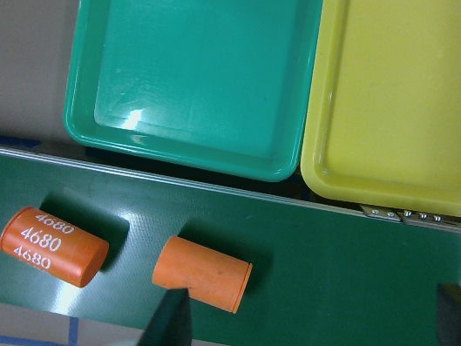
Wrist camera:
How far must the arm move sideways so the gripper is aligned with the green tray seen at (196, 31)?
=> left 10.3 centimetres
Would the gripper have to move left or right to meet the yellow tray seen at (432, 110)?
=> right
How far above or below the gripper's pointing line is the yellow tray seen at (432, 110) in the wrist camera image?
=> up 6.8 centimetres
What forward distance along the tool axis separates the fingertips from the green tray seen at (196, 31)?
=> 29.2 centimetres
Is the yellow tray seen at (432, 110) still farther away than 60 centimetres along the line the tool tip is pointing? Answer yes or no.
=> no
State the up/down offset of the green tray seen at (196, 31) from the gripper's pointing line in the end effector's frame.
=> up 15.2 centimetres
